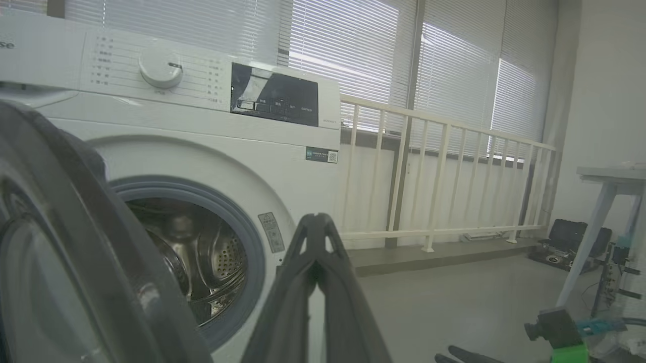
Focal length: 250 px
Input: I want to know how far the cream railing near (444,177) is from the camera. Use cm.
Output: About 186.4cm.
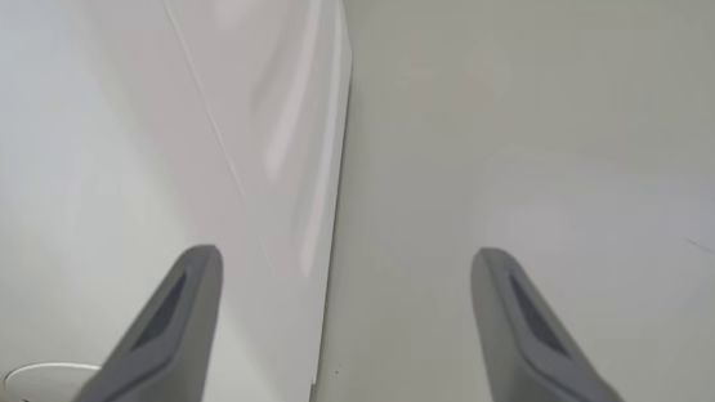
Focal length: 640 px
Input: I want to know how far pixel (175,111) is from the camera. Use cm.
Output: About 23.7cm.
